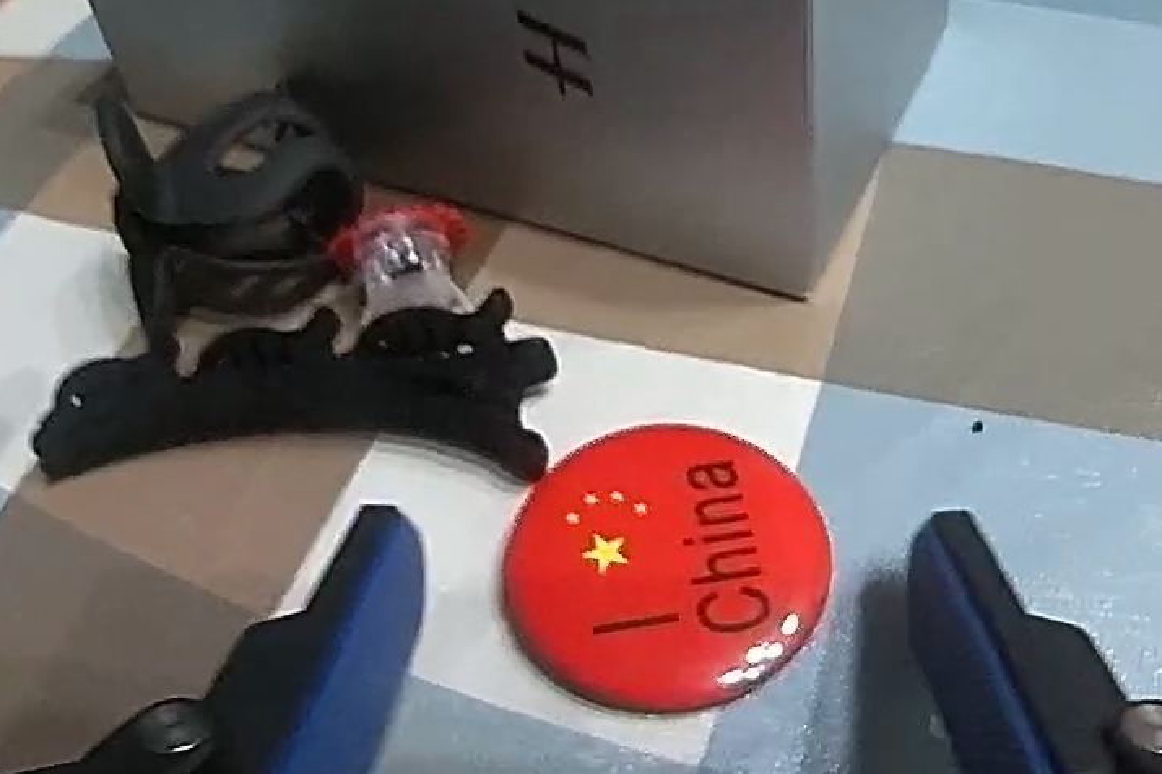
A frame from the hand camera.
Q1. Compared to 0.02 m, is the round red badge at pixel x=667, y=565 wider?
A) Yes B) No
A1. A

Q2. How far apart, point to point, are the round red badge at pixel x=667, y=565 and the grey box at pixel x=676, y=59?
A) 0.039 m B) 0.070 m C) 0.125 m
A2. B

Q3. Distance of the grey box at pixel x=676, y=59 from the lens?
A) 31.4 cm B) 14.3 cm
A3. B

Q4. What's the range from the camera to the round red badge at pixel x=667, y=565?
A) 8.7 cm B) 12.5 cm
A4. B

